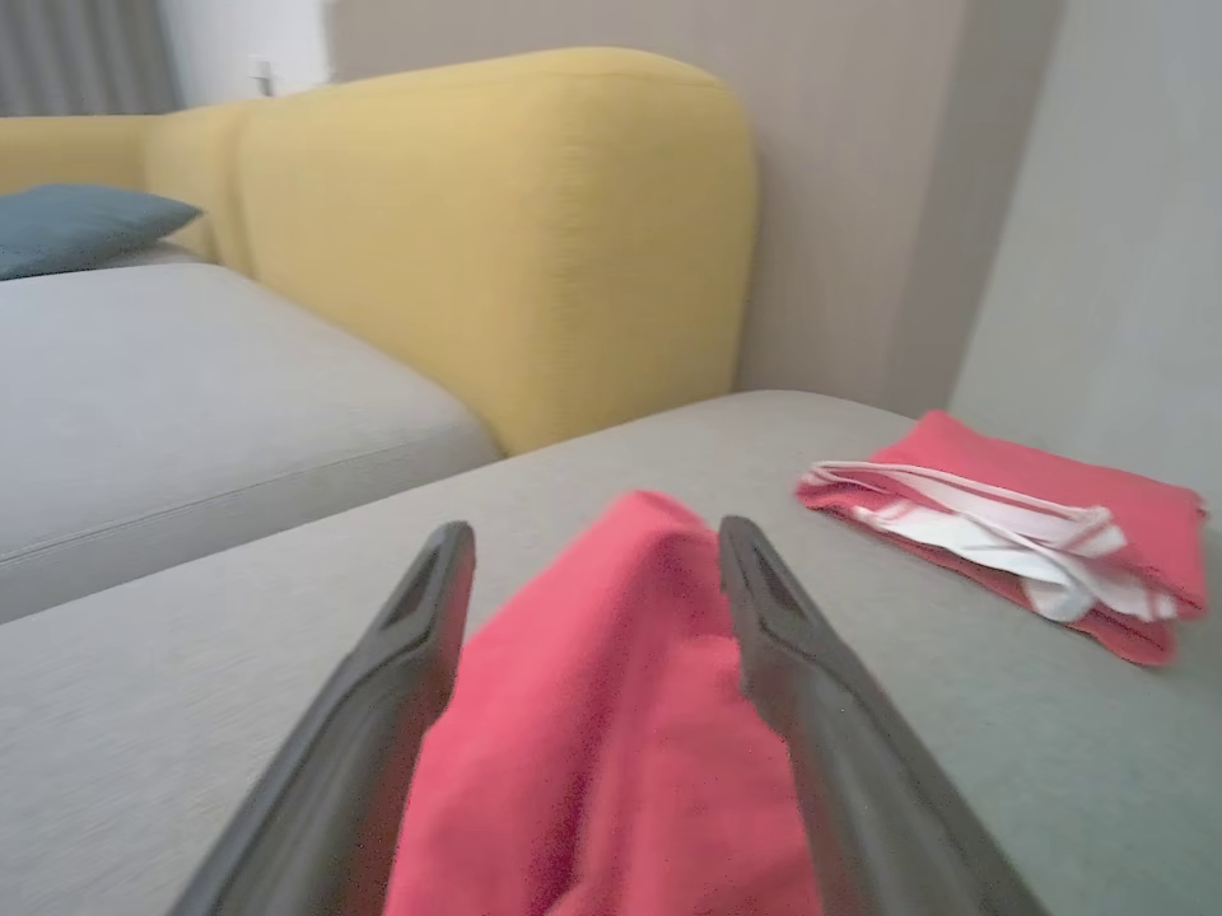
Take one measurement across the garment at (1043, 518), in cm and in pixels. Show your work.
True size: about 19.0 cm
Endpoints: (892, 446), (1206, 597)
Size in the image = sqrt((1206 - 892)^2 + (597 - 446)^2) = 348 px
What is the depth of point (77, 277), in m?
1.107
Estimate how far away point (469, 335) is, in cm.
71.0
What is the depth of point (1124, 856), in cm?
22.0
